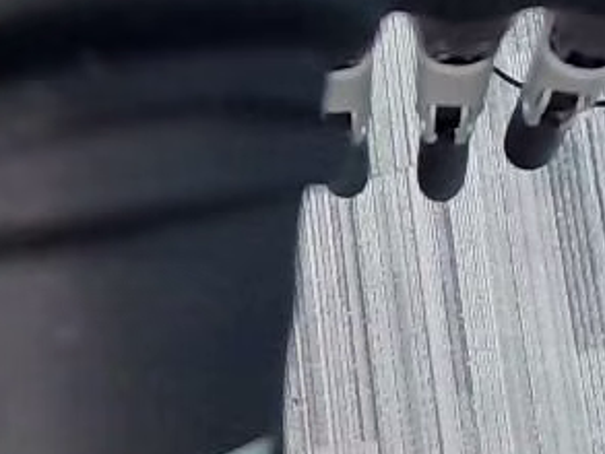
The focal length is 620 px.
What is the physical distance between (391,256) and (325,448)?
0.696 feet

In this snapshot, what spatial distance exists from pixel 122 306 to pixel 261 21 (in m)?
0.02

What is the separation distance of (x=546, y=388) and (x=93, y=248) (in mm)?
574

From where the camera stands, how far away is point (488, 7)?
8.0cm

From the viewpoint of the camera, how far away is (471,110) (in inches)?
7.03

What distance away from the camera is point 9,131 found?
1.80 inches

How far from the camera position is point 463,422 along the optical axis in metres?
0.57

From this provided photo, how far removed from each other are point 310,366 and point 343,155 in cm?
61.1

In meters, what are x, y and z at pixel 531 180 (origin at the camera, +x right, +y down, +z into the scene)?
(0.221, -0.044, 0.610)

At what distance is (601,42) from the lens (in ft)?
0.39

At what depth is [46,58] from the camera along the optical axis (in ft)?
0.15

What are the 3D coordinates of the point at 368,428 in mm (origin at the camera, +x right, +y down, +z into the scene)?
(66, 204, 612)

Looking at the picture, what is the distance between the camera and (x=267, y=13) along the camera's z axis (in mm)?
52

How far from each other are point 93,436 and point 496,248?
0.59 m

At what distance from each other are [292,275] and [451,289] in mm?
572

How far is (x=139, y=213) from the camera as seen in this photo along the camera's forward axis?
4.7cm

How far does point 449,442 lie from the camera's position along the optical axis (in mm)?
572

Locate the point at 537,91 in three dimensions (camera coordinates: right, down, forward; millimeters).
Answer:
(58, -33, 158)
